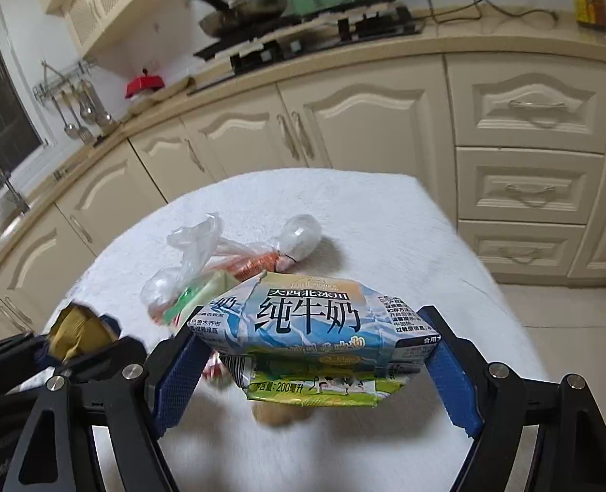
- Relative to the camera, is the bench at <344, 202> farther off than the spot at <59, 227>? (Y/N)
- N
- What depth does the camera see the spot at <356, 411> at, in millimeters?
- It's 138 millimeters away.
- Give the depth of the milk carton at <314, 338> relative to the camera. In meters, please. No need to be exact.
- The depth is 0.09 meters.
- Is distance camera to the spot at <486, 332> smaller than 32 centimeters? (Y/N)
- Y
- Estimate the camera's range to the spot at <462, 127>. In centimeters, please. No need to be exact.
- 54 centimeters or so.
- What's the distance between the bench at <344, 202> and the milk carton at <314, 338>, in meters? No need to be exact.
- ~0.20 meters
